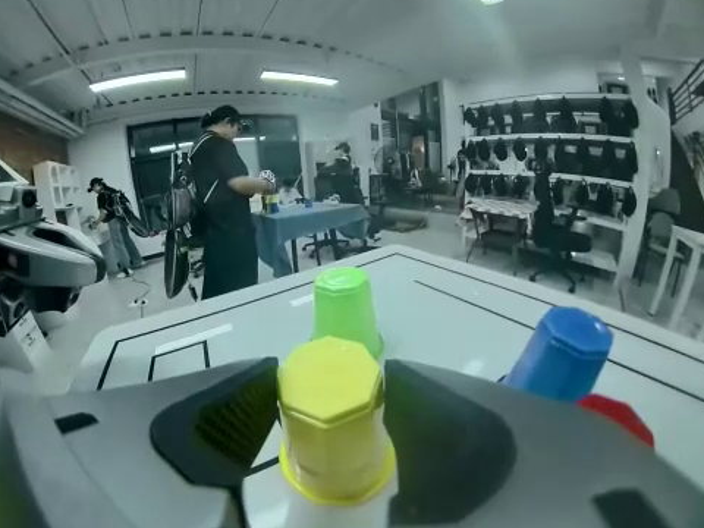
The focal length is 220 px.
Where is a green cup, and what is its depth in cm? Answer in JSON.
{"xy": [349, 307], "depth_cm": 16.9}
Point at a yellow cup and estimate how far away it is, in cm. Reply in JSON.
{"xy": [332, 420], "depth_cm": 7.3}
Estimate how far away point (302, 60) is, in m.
2.758
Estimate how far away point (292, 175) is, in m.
4.916
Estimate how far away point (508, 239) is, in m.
1.896
